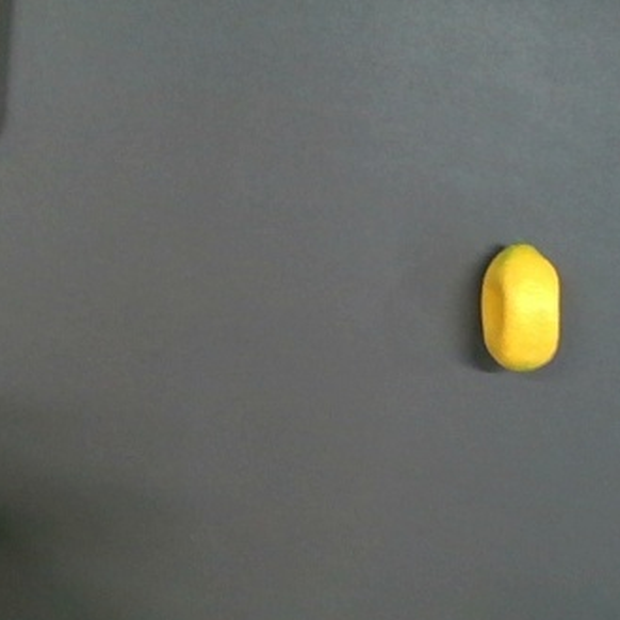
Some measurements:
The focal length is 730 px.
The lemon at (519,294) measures 0.050 m across.
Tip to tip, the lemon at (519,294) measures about 0.084 m.
